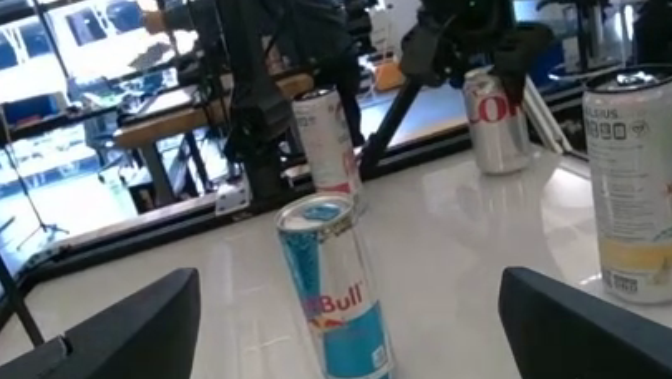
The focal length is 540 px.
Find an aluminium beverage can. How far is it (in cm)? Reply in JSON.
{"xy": [319, 218], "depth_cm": 33.3}
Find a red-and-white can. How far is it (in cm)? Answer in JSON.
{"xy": [316, 107], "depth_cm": 62.2}
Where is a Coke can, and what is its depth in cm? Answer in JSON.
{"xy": [496, 117], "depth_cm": 64.0}
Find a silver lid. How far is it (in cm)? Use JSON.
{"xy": [639, 77], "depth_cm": 34.0}
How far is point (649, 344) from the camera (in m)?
0.071
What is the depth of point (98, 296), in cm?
65.9
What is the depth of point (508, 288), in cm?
10.4
